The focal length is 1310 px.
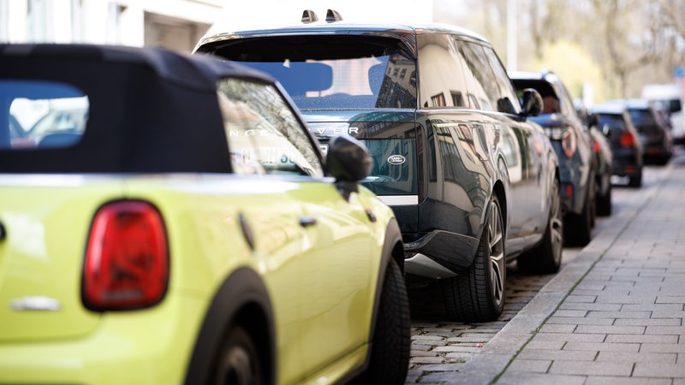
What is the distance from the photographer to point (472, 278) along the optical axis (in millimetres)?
8047

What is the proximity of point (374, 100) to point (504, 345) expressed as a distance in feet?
5.21

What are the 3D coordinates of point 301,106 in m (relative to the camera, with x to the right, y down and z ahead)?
(-0.24, -0.50, 7.66)

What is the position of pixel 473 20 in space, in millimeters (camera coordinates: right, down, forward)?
(7483, -9838, 74938)

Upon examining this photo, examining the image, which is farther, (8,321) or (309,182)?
(309,182)

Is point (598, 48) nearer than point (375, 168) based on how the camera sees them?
No

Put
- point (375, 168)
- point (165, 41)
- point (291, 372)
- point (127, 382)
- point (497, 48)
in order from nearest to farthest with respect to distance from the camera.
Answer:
point (127, 382), point (291, 372), point (375, 168), point (165, 41), point (497, 48)

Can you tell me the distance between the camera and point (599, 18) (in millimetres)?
73938

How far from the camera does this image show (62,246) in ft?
11.4

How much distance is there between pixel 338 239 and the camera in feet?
16.3

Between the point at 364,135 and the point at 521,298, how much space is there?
276 cm

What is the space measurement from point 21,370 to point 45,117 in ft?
4.50

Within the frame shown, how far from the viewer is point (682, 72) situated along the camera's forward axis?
54.3 meters

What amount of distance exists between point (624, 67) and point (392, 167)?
7109cm

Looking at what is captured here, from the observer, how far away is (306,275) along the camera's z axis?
14.9ft

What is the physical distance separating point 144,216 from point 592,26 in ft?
239

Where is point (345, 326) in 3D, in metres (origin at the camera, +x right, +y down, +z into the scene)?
(0.01, 0.52, 5.10)

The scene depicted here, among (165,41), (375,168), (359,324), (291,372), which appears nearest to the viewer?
(291,372)

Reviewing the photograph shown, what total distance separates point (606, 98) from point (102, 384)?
7108cm

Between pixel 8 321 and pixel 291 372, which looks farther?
pixel 291 372

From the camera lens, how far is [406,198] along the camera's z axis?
292 inches

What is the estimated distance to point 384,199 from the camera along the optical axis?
740cm

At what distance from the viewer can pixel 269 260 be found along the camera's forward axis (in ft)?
13.5
